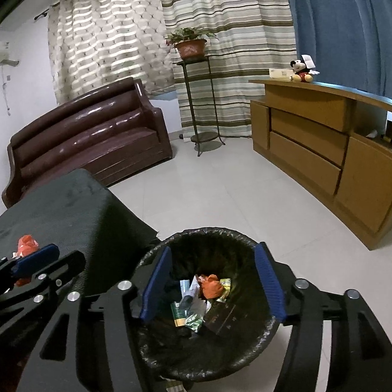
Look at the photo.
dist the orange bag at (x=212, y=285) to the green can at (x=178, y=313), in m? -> about 0.083 m
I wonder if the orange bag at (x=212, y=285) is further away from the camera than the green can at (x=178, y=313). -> yes
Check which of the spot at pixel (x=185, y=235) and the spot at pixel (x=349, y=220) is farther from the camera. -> the spot at pixel (x=349, y=220)
